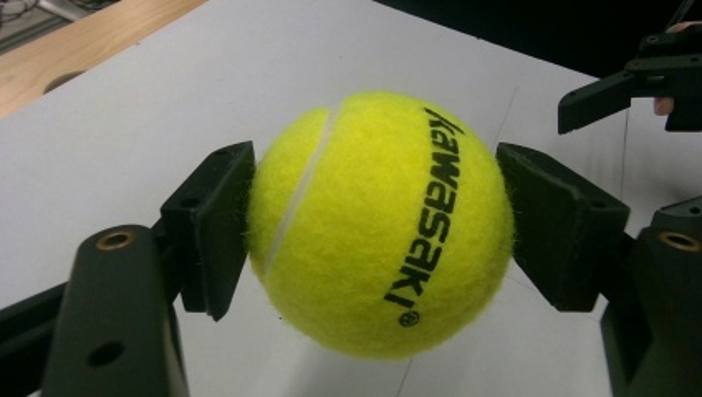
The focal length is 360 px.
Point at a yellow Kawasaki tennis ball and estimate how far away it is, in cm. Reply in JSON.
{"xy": [378, 224], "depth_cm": 7.5}
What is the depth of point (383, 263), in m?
0.08
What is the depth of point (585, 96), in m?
0.20
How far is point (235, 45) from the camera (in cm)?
31.4
